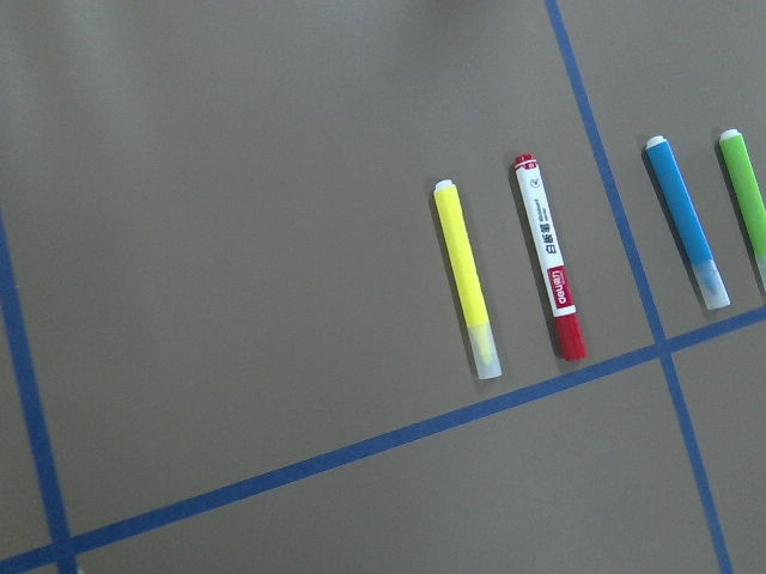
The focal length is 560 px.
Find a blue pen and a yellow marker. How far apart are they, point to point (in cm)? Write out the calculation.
Blue pen: at (658, 148), depth ≈ 41.8 cm
Yellow marker: at (445, 194), depth ≈ 37.6 cm
Difference in the image plane ≈ 17.1 cm
Depth difference = 41.8 - 37.6 = 4.2 cm
Distance = sqrt(difference in the image plane^2 + depth difference^2) = sqrt(17.1^2 + 4.2^2) = 17.6 cm
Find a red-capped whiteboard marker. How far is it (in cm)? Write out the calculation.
Location: (528, 172)
Opposite edges: (523, 156), (576, 358)
Span in the image = sqrt((576 - 523)^2 + (358 - 156)^2) = 209 px
Real span ≈ 14.8 cm
Depth = focal length * real span / span in the image = 560 * 14.8 / 209 = 39.7 cm
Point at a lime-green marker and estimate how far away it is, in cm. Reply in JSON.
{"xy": [733, 142], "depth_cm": 43.3}
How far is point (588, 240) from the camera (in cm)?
41.0
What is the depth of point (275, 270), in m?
0.357
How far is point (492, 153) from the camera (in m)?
0.401
